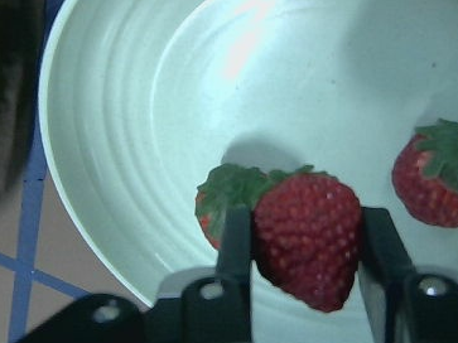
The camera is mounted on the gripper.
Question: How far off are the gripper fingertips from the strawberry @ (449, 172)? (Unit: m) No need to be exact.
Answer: 0.04 metres

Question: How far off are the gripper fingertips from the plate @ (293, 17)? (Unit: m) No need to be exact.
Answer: 0.07 metres

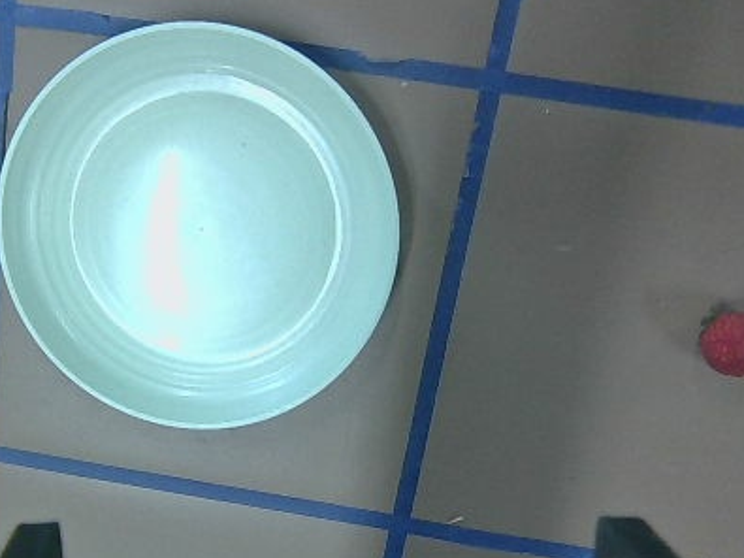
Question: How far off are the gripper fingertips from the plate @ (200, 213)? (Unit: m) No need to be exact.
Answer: 0.30 metres

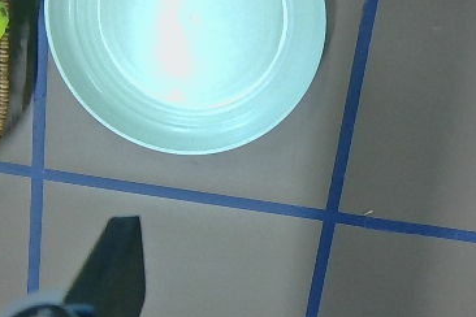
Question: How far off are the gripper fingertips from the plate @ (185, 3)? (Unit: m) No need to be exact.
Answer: 0.31 metres

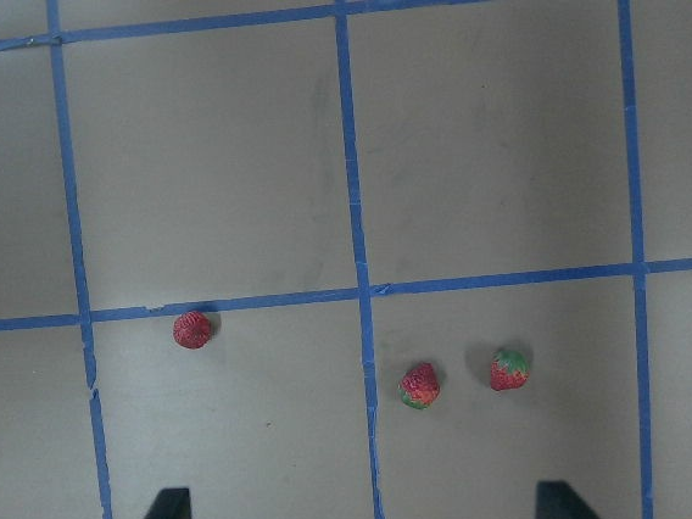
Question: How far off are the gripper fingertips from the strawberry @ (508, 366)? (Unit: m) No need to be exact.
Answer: 0.34 metres

